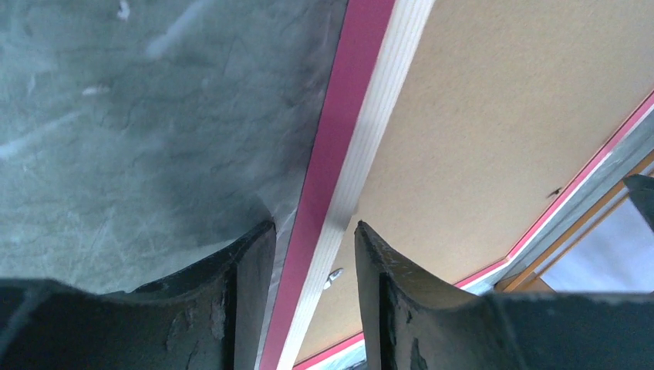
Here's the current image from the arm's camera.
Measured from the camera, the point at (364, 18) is 9.9 cm away.
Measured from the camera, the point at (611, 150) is 33.0 cm away.
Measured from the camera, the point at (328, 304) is 23.0 cm away.
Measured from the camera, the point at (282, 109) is 11.3 cm away.
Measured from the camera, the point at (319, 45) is 10.4 cm away.
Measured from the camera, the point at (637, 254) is 63.6 cm away.
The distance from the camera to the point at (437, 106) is 15.3 cm.
